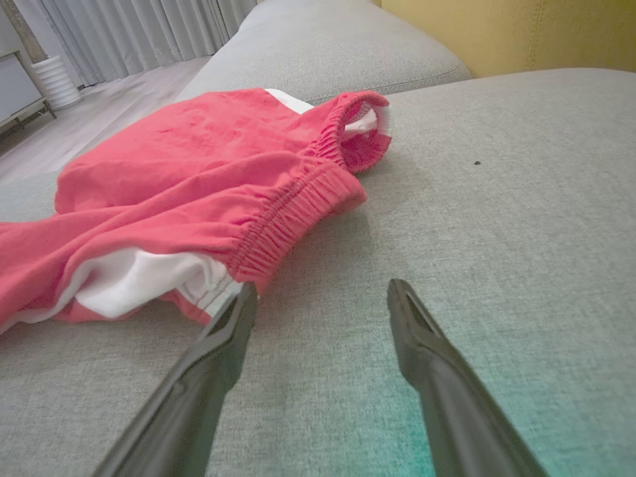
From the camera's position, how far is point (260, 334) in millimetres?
137

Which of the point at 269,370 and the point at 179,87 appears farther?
the point at 179,87

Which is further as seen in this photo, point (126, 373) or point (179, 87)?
point (179, 87)

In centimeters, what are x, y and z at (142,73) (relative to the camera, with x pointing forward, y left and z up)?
(329.2, 172.0, 161.4)

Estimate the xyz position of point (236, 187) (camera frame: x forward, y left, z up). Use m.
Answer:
(0.140, 0.034, 0.021)

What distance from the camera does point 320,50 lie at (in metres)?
0.615

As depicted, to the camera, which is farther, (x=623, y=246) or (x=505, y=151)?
(x=505, y=151)

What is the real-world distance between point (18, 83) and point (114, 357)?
3156 millimetres

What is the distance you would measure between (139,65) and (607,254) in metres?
4.139

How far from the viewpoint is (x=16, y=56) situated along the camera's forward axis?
2.299 meters

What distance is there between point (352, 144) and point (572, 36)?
0.440 metres

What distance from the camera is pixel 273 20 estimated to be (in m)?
1.069

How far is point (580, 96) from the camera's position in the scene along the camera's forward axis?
10.55 inches

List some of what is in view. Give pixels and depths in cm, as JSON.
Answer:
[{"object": "elastic waistband", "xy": [283, 224], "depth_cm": 13.2}, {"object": "yellow backrest", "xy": [554, 32], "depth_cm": 44.1}]

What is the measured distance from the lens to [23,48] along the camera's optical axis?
2.568 meters

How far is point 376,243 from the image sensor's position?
165mm

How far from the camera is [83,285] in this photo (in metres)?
0.146

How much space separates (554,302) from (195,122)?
24.4 cm
